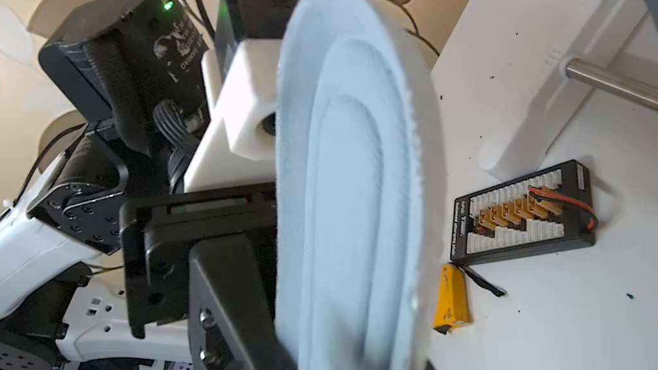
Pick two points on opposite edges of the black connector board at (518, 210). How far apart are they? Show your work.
Actual size ~ 6.9 cm
Endpoints: (514, 179), (526, 255)
Size in pixels = sqrt((526 - 514)**2 + (255 - 179)**2) = 77 px
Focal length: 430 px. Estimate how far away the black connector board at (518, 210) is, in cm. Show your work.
Depth = focal length * actual size / size in pixels = 430 * 6.9 / 77 = 38.5 cm
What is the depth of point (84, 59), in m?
0.200
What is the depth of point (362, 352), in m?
0.088
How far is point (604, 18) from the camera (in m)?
0.379
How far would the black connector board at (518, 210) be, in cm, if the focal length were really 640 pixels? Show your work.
Depth = focal length * actual size / size in pixels = 640 * 6.9 / 77 = 57.4 cm
